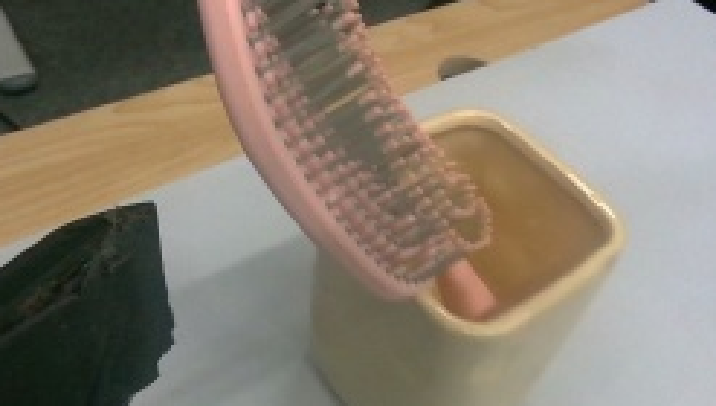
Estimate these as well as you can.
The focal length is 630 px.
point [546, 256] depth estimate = 23.6 centimeters.
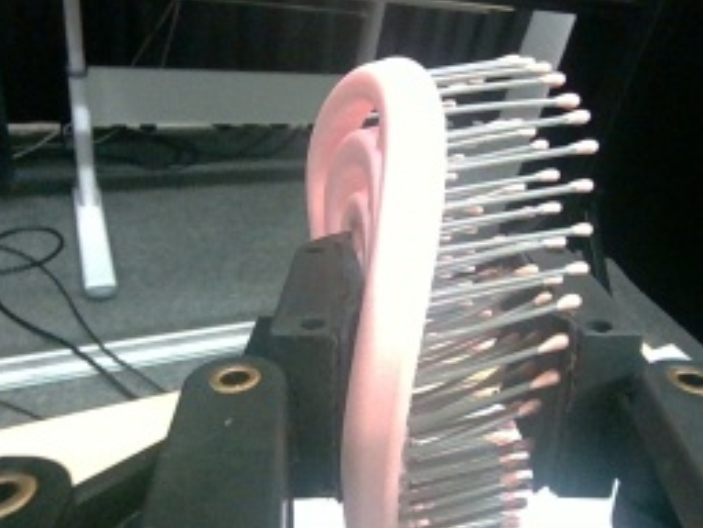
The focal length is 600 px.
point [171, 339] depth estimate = 132.8 centimeters.
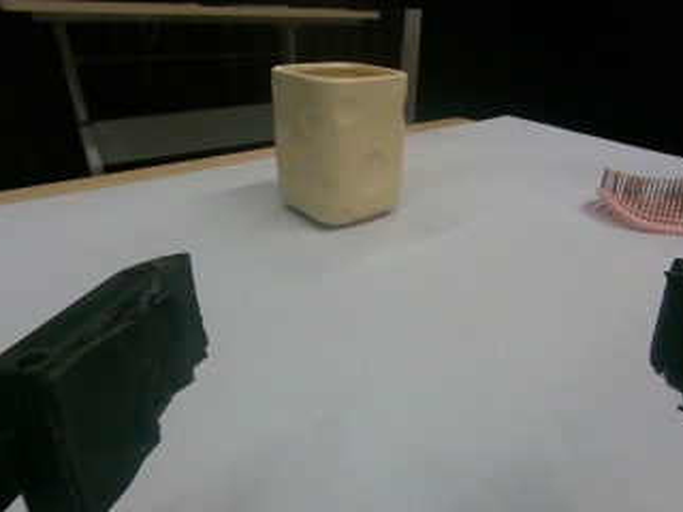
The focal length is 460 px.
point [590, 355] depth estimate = 23.1 centimeters.
